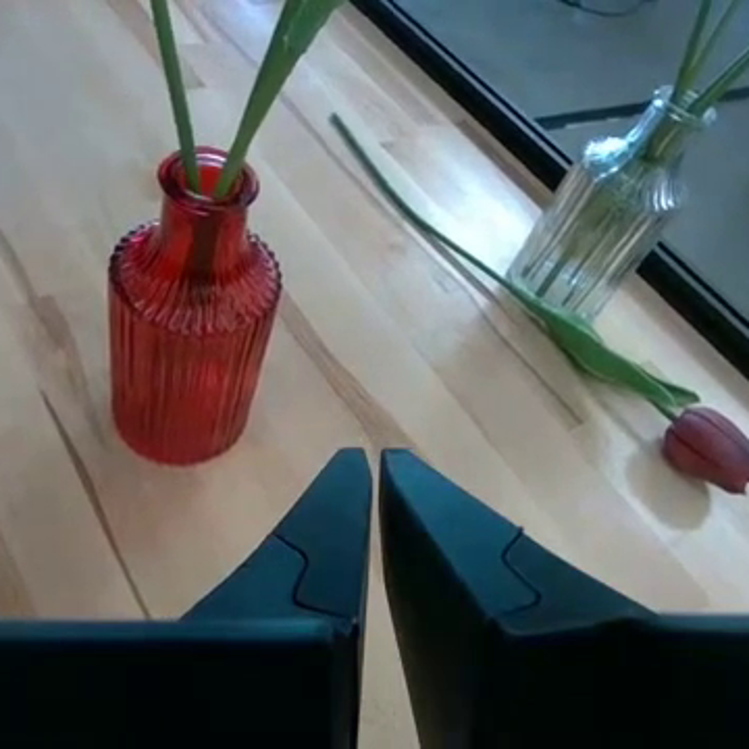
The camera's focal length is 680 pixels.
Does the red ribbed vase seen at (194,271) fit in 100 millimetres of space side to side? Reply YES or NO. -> YES.
